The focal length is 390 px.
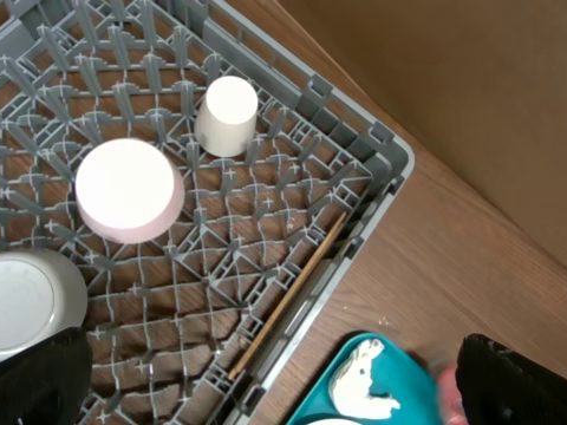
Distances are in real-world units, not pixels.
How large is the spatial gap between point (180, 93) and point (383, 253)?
1.184 feet

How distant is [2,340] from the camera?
0.337 meters

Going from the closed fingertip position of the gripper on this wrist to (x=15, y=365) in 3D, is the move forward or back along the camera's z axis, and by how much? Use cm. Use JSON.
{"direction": "back", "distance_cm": 2.5}

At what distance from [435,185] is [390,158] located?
139mm

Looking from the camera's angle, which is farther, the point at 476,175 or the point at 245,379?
the point at 476,175

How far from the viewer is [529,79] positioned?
41.5 cm

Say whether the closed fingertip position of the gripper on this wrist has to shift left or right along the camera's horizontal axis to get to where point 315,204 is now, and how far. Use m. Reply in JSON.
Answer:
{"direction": "right", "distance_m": 0.046}

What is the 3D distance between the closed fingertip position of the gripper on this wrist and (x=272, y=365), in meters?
0.317

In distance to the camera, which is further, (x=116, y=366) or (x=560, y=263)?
(x=560, y=263)

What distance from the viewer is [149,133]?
1.647ft

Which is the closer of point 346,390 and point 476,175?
point 346,390

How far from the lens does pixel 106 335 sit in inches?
16.82

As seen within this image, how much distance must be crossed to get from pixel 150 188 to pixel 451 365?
462 millimetres

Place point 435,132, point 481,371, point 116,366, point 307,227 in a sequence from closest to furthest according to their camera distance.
point 481,371
point 116,366
point 307,227
point 435,132

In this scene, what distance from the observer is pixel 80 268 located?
0.441 metres

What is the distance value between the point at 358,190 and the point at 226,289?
22.7 centimetres

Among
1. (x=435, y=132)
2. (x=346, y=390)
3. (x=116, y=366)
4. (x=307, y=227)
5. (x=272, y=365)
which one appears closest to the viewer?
(x=272, y=365)

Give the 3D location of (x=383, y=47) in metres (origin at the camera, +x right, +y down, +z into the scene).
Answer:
(0.135, -0.222, 0.519)

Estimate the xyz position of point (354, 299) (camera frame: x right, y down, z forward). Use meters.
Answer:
(0.097, 0.118, 0.523)

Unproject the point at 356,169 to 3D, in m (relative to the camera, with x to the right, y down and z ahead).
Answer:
(0.101, -0.060, 0.540)

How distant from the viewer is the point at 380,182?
0.519m

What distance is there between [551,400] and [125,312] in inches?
17.75

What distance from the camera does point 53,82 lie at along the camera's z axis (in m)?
0.490

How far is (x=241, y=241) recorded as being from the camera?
1.590 ft

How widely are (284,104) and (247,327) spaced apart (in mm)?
304

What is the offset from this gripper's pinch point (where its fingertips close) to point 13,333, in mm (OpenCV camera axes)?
(-242, 76, 245)

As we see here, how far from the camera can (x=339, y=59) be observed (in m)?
0.592
